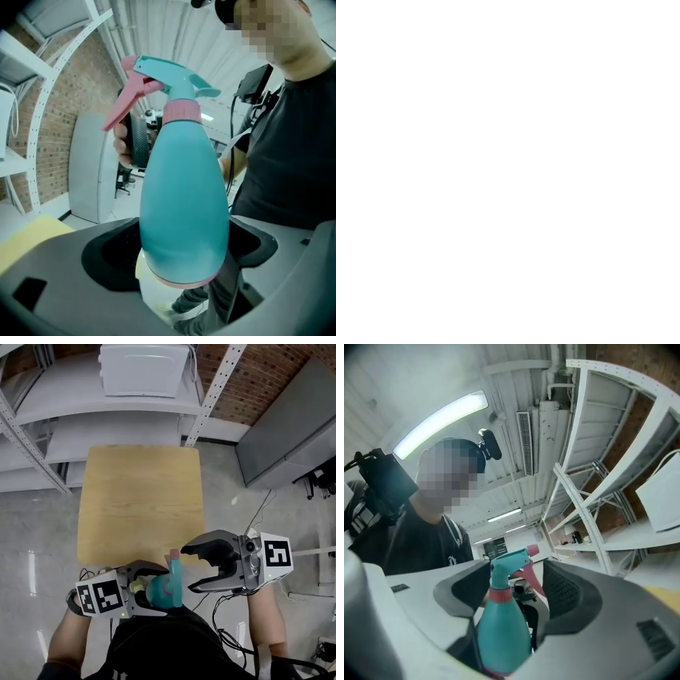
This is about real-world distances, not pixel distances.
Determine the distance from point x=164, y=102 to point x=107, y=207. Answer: about 3.42 m
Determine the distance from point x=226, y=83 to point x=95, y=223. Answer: about 3.40 m
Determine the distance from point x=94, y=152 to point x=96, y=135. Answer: about 0.21 m
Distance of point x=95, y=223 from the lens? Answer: about 1.24 m
